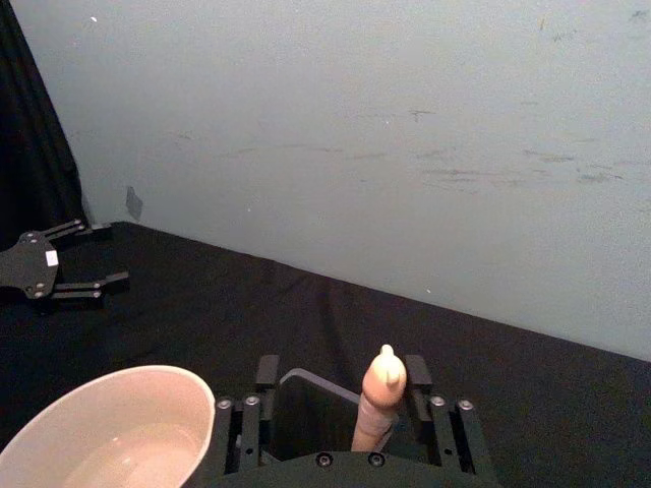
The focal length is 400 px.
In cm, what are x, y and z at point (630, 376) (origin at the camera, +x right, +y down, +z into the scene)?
(26.4, 11.4, 34.2)

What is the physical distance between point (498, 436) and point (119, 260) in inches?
24.18

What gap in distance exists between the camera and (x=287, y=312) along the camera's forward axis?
19.03 inches

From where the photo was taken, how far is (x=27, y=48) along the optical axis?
79.6cm

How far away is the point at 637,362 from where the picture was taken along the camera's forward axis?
0.354 m

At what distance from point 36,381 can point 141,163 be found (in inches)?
17.09

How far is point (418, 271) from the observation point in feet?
1.573

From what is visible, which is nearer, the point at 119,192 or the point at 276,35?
the point at 276,35

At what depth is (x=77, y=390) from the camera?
288 mm

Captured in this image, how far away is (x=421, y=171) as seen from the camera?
0.426 metres

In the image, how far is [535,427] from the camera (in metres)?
0.311

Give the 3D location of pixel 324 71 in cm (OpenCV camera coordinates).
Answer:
(0.2, -19.2, 44.5)

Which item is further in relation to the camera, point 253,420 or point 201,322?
point 201,322

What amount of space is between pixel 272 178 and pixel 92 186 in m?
0.553

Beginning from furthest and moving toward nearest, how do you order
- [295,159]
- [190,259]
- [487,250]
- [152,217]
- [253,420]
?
[152,217] > [190,259] > [295,159] > [487,250] > [253,420]

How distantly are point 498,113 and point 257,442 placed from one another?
35.0 cm

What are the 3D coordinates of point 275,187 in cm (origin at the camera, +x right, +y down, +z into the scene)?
(-6.8, -7.9, 56.1)

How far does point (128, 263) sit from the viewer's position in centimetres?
65.9

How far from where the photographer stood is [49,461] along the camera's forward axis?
26.5 cm

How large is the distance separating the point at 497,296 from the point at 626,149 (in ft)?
0.600

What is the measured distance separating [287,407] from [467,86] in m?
0.317

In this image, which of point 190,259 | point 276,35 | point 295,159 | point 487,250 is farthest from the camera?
point 190,259

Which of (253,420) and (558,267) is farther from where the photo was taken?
(558,267)
